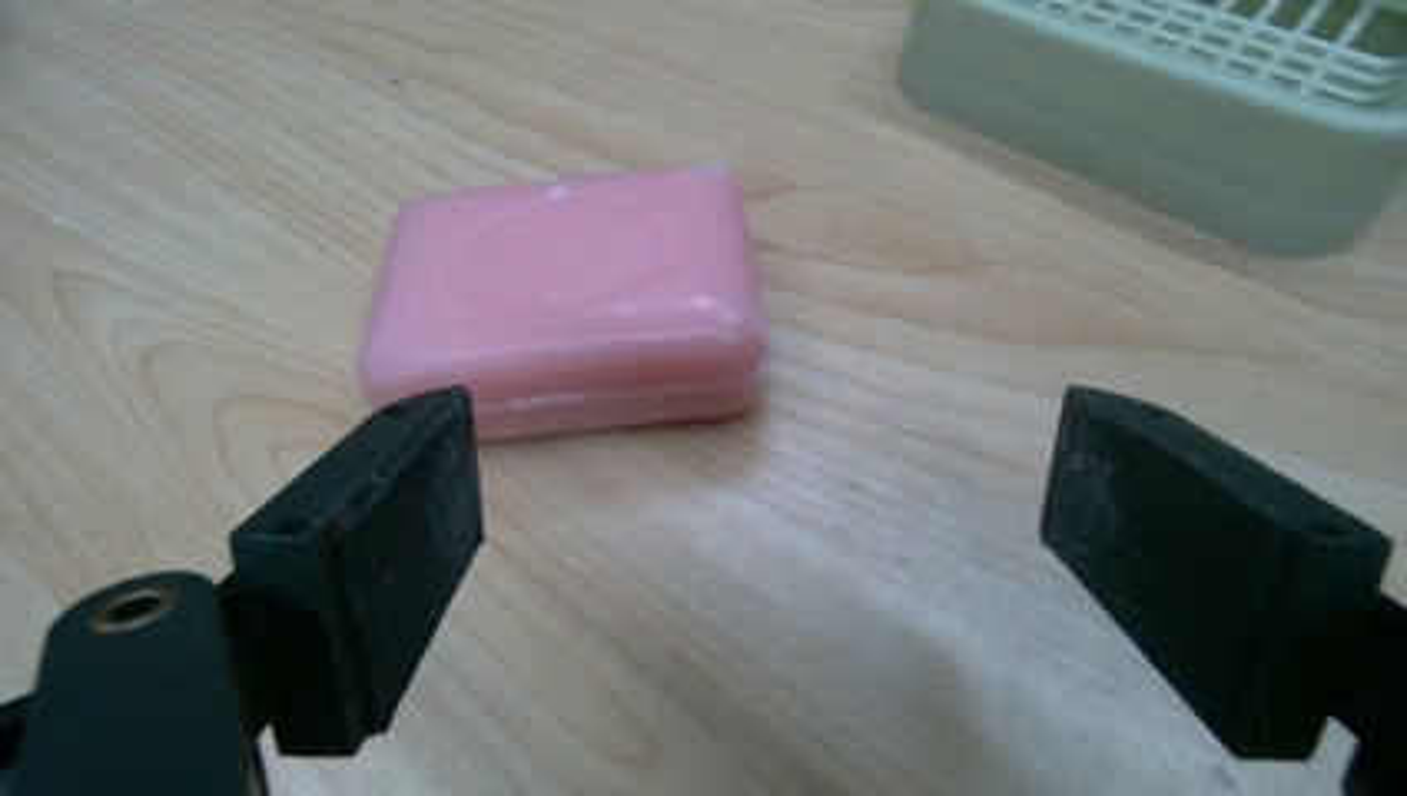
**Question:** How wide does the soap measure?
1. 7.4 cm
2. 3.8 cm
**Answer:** 1

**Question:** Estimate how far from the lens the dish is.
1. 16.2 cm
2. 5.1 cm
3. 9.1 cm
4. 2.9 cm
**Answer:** 1

